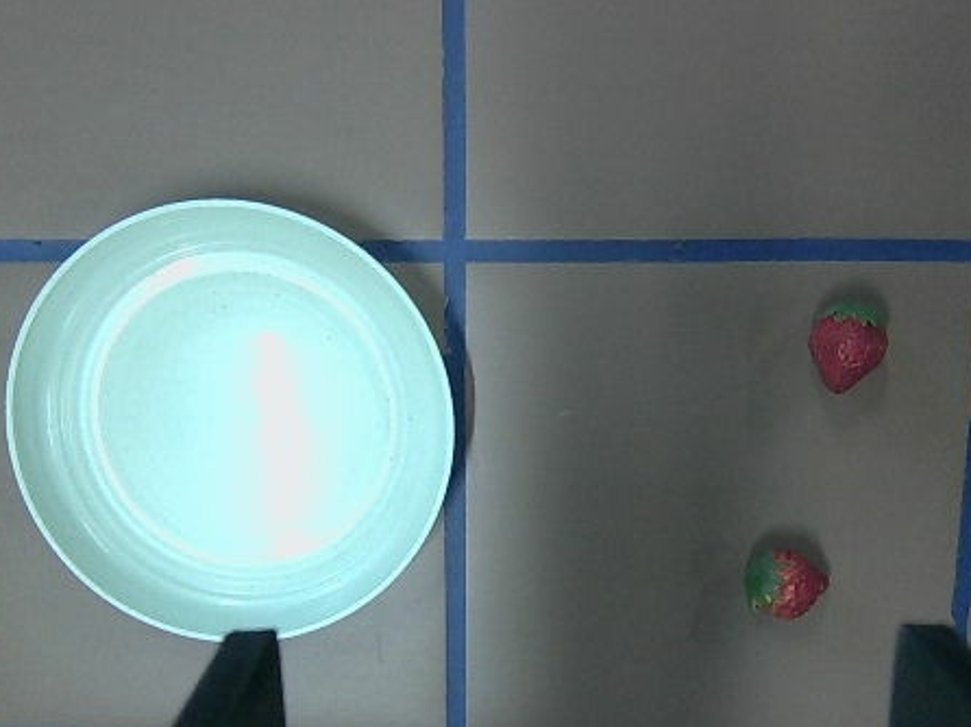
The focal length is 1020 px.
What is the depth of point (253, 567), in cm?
47.6
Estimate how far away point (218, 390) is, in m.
0.463
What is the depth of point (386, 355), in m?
0.453
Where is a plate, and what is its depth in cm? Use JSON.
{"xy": [229, 425], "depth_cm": 46.6}
